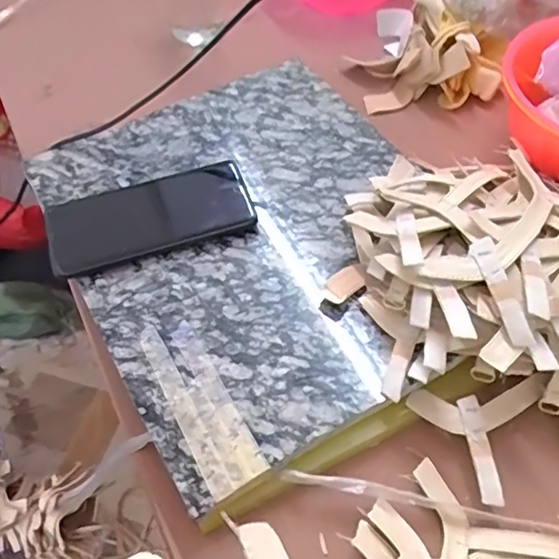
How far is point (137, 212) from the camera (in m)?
0.466
